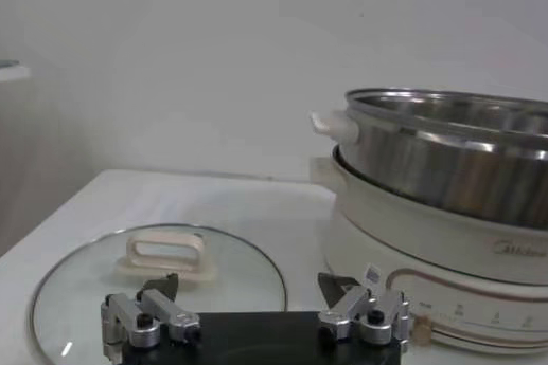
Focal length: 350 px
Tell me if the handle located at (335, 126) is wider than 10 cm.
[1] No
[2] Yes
[1] No
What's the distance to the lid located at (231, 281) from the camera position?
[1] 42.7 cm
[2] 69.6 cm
[1] 42.7 cm
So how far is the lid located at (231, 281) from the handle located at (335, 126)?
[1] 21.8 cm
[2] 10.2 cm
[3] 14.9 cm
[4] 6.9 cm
[1] 21.8 cm
